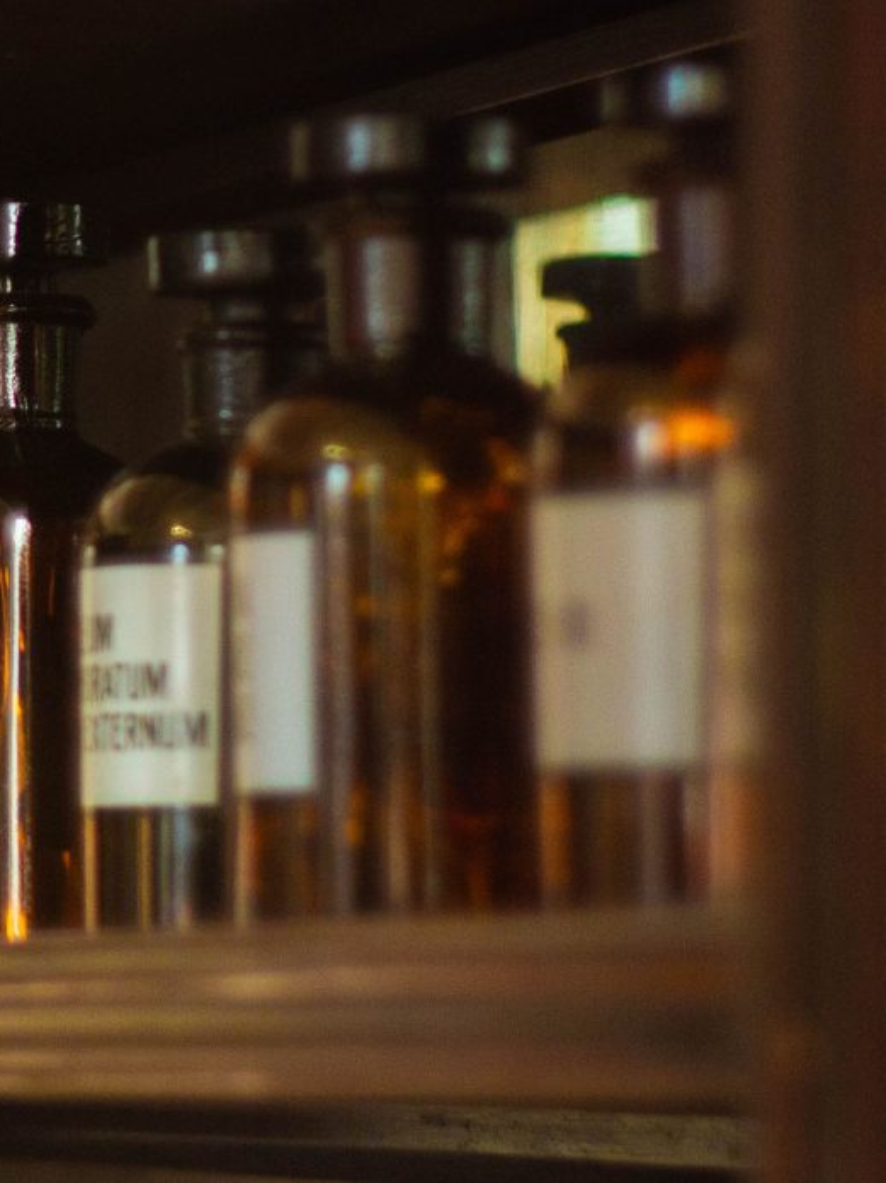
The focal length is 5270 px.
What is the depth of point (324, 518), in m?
1.241
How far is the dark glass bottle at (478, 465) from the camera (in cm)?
123.8
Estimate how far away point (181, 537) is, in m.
1.296
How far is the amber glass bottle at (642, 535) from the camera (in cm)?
118.1
